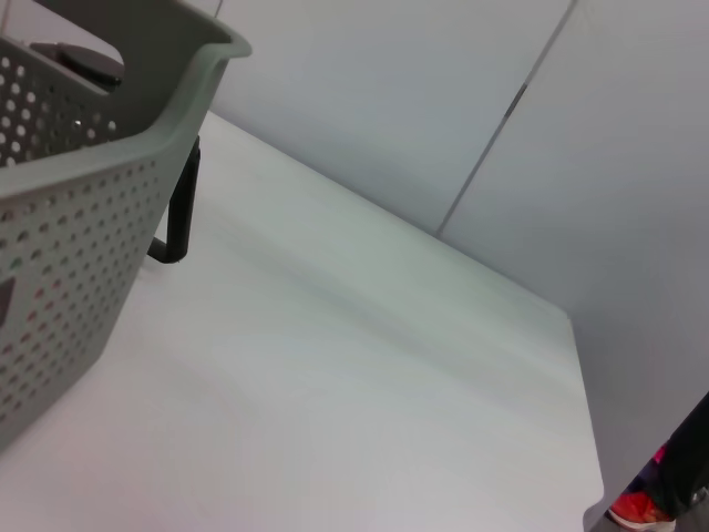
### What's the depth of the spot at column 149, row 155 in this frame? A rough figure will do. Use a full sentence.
From the viewpoint of this photo, the spot at column 149, row 155 is 25 cm away.

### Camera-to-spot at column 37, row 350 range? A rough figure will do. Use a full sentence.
The camera sees the spot at column 37, row 350 at a depth of 27 cm.

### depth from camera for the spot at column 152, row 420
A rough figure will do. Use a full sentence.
Seen from the camera, the spot at column 152, row 420 lies at a depth of 36 cm.

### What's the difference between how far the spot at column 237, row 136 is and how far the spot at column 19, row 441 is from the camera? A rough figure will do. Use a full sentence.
The spot at column 237, row 136 is farther from the camera than the spot at column 19, row 441 by 53 cm.

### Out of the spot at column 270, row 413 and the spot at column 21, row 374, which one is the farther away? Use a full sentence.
Comparing how far the spot at column 270, row 413 and the spot at column 21, row 374 are from the camera, the farther is the spot at column 270, row 413.

